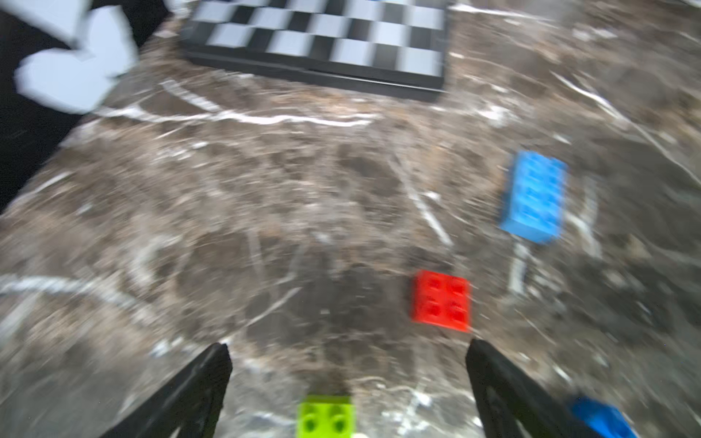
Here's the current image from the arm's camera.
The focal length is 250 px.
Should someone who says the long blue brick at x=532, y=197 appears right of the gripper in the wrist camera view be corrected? no
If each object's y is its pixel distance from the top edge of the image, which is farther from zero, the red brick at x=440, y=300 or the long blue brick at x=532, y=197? the red brick
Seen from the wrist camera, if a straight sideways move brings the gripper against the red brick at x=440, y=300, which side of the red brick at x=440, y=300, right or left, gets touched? left
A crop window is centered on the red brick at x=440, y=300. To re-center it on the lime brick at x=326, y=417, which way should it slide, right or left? left
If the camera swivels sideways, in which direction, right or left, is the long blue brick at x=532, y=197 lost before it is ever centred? left
